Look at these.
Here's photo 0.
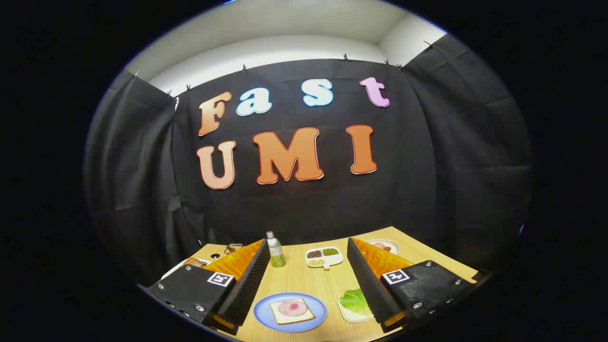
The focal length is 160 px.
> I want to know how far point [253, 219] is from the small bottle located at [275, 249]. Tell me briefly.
They're about 37.8 centimetres apart.
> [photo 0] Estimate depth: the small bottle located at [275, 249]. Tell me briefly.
52.6 centimetres or so.
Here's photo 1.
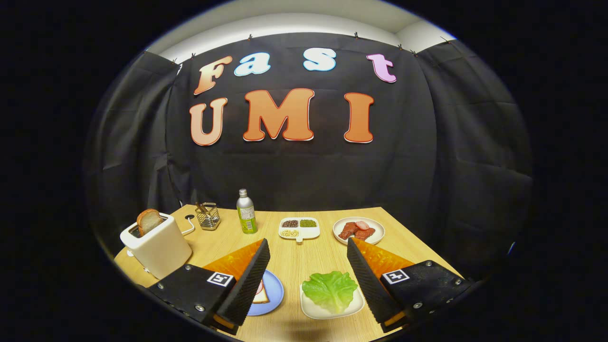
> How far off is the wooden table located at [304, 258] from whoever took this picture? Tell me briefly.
41.1 centimetres.
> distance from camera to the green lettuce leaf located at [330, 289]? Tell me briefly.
I'd say 27.1 centimetres.
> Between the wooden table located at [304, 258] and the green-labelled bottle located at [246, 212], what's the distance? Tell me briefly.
26.5 centimetres
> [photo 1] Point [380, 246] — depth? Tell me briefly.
44.7 centimetres from the camera.
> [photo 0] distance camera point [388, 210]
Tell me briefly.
It's 82.7 centimetres away.
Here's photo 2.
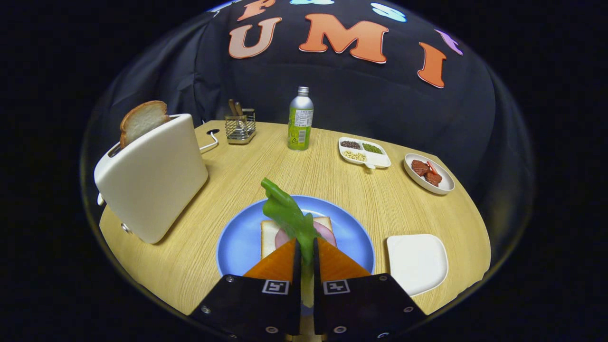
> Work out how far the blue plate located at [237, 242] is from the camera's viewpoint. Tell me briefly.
About 17.4 centimetres.
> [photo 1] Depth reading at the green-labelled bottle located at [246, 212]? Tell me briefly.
50.7 centimetres or so.
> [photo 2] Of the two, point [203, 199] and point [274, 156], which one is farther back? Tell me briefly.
Looks like point [274, 156].
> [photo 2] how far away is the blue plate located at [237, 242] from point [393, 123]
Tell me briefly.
About 72.2 centimetres apart.
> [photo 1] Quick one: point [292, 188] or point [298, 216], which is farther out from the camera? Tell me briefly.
Point [292, 188] is the more distant one.
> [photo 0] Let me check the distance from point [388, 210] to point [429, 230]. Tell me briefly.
They're about 47.1 centimetres apart.
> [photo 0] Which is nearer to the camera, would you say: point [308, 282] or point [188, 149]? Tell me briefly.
Point [308, 282] sits closer.
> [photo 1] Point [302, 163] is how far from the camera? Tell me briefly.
Maybe 76.8 centimetres.
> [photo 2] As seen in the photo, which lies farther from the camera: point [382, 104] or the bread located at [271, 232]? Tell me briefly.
Farther: point [382, 104]
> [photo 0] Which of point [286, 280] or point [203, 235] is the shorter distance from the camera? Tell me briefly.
Point [286, 280].
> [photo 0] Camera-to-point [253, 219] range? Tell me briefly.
Roughly 84.7 centimetres from the viewpoint.
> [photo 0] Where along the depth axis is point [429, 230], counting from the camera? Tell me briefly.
Somewhere near 82.2 centimetres.
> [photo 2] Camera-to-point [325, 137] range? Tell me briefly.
It's 53.2 centimetres away.
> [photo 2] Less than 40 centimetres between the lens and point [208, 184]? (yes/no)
Yes.
